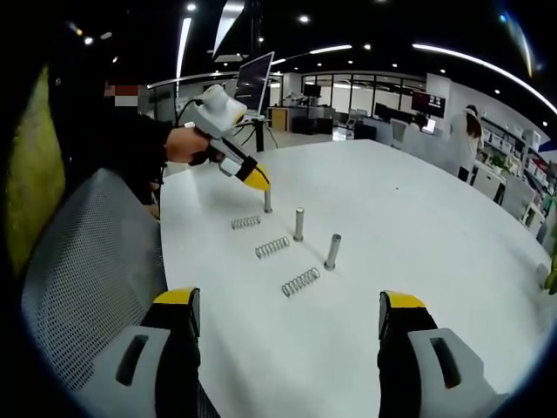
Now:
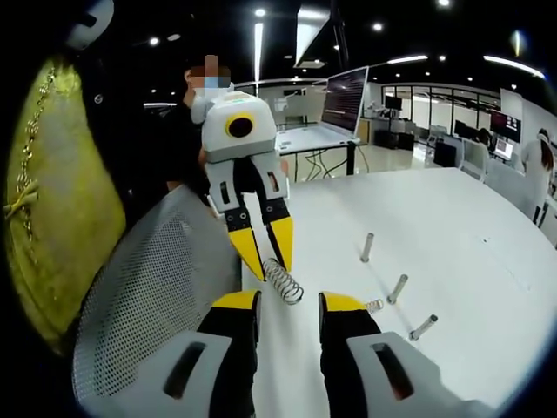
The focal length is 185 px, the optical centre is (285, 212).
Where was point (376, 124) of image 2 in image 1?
[294, 112]
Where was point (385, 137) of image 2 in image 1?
[304, 123]
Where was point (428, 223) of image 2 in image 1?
[334, 179]
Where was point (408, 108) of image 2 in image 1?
[328, 95]
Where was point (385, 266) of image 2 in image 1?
[290, 213]
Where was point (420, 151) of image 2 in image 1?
[340, 134]
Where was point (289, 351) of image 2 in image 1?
[208, 294]
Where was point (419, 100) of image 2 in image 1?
[339, 87]
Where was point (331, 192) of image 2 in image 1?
hidden
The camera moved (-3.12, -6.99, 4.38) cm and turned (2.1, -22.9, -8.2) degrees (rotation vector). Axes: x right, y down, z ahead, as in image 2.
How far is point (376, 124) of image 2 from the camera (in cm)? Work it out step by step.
In image 1: (294, 112)
Lens distortion: too large to triangulate
Depth ≈ 381.0 cm
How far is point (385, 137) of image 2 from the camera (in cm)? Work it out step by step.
In image 1: (304, 123)
Lens distortion: too large to triangulate
Depth ≈ 383.6 cm
